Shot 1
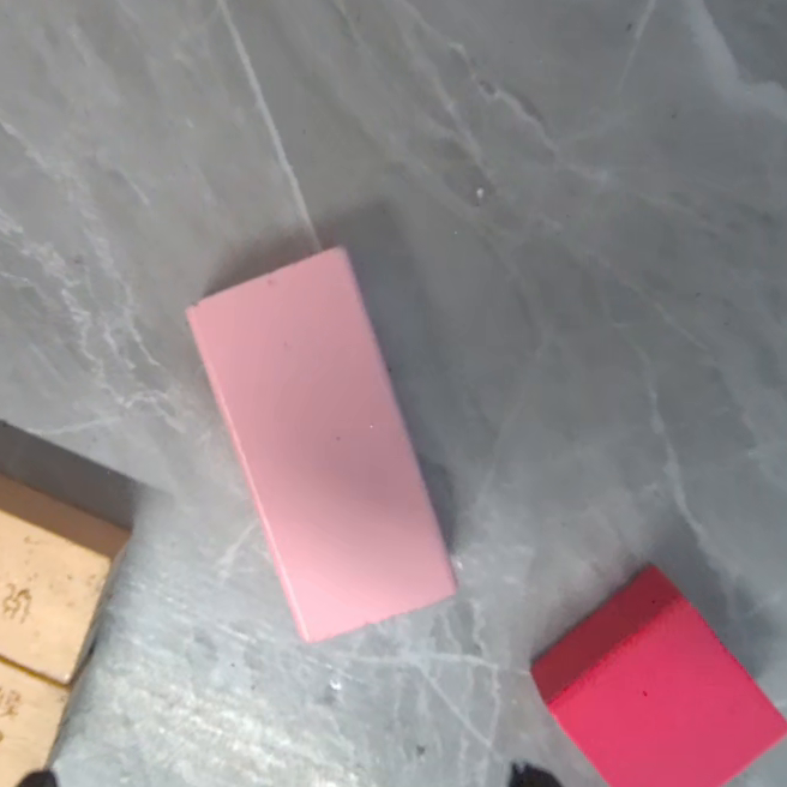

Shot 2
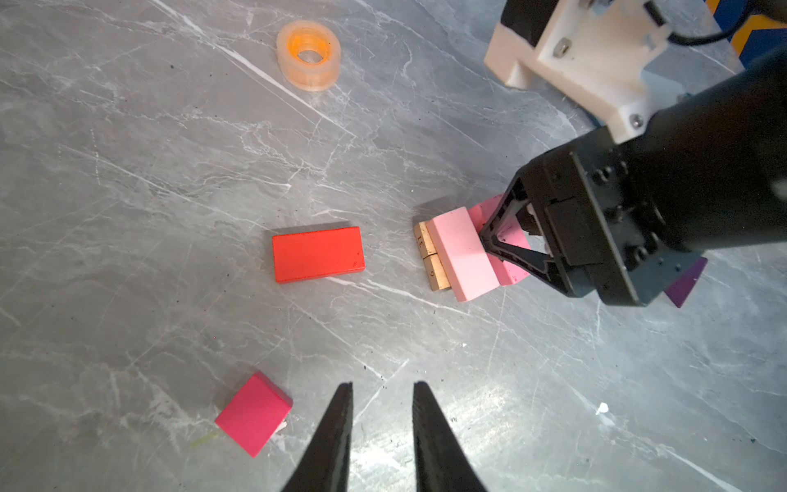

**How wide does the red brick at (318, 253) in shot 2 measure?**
Somewhere near 3.1 cm.

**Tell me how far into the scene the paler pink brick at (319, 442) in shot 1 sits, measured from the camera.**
13.9 cm.

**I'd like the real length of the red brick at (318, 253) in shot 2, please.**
Estimated 6.0 cm.

